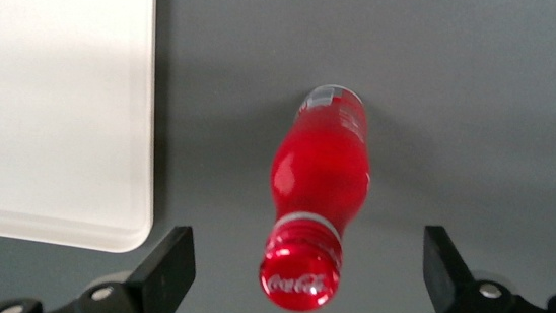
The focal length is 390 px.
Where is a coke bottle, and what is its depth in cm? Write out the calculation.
Position in the image: (319, 170)
Edges: (272, 193), (363, 203)
Apparent size = √((363 - 272)² + (203 - 193)²) = 92 px
Real size ≈ 4.4 cm
Distance from the camera = focal length × real size / apparent size = 390 × 4.4 / 92 = 18.7 cm
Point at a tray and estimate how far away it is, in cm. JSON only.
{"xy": [70, 79], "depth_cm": 31.2}
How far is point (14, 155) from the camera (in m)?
0.33
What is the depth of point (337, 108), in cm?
25.0
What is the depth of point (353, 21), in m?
0.29
